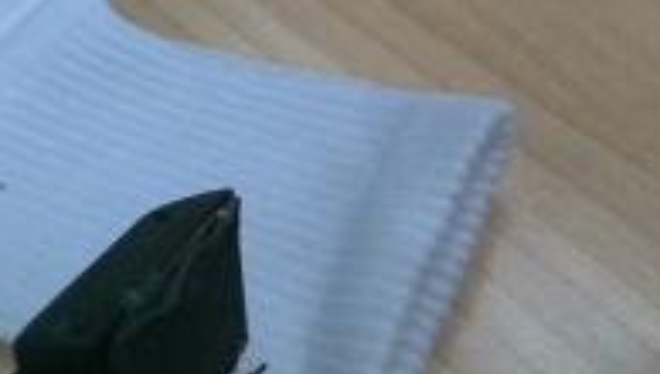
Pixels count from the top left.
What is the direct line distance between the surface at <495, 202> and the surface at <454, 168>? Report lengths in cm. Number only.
2.6
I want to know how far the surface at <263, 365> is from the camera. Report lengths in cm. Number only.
13.6
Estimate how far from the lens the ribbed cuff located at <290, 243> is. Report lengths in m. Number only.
0.146
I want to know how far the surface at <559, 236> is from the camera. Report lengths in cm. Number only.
14.4
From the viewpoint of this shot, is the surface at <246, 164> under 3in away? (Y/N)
N
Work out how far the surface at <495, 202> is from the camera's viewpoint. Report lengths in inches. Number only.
5.9
